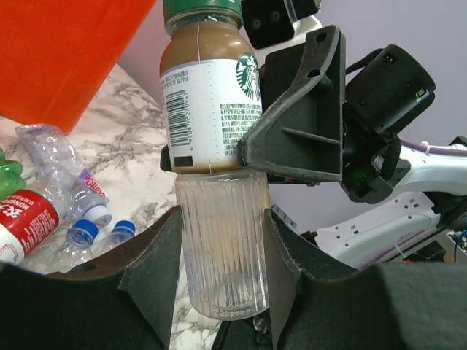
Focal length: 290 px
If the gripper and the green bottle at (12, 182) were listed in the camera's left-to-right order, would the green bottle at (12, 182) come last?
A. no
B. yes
A. no
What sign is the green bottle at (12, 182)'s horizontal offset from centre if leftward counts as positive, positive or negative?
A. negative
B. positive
B. positive
